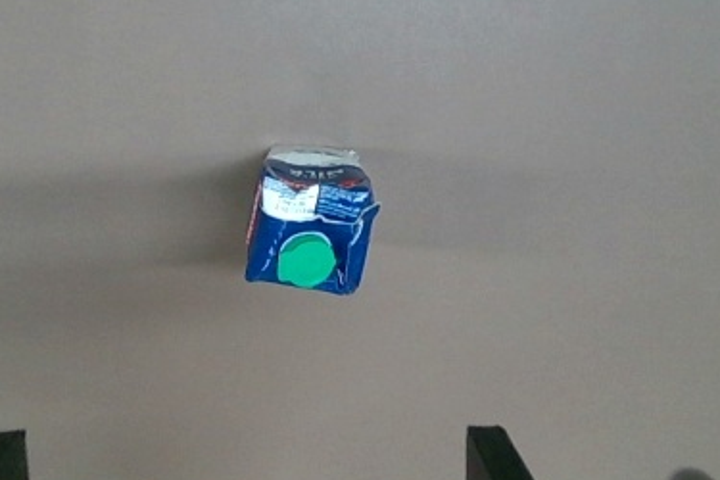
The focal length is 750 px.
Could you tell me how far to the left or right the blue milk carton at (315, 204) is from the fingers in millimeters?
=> right by 24 mm
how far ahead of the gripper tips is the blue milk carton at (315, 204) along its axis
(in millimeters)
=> ~268 mm
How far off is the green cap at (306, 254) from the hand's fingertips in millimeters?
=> ~267 mm
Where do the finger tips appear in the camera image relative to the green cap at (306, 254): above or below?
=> below
